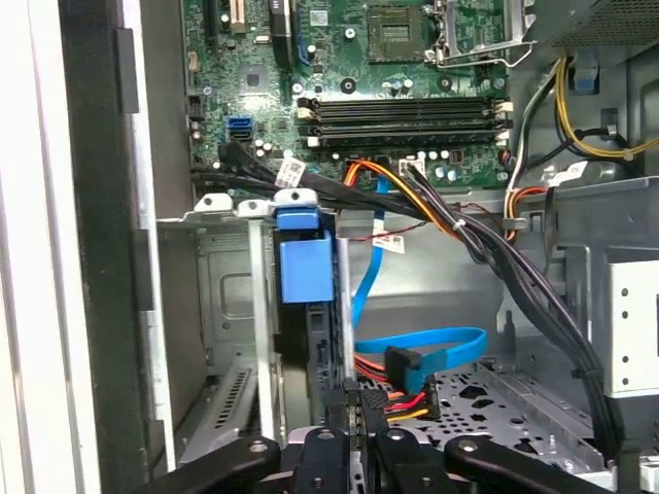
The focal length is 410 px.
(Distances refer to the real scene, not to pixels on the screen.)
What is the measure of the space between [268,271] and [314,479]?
0.101m

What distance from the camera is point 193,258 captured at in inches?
12.03

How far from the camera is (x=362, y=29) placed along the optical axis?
309 mm

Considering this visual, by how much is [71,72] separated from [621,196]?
0.256 meters

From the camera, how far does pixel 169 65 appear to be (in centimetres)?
25.7

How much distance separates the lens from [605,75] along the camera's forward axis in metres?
0.333

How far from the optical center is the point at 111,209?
151 mm

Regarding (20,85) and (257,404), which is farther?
(20,85)

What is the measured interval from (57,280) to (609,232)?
38.3cm

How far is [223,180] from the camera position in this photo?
0.257 meters

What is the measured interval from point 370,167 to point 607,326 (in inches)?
6.45

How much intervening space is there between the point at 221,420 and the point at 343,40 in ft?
0.909

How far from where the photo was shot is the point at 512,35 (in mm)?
296

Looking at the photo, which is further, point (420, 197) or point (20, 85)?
point (20, 85)

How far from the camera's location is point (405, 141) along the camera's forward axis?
300 mm

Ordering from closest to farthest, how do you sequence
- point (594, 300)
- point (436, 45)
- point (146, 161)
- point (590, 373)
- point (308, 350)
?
point (146, 161) < point (308, 350) < point (590, 373) < point (594, 300) < point (436, 45)

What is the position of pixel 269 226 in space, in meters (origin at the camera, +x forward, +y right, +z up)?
(0.177, -0.025, 0.011)

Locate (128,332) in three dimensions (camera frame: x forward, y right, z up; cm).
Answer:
(15.4, -7.5, -3.1)

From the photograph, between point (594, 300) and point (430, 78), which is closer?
point (594, 300)

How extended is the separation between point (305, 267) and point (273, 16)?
0.159 m

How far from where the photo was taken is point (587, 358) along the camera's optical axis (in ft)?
0.688

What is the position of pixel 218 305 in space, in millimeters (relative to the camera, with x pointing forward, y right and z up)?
(322, -85, -42)

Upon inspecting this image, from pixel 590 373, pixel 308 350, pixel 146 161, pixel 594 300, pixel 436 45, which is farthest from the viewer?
pixel 436 45
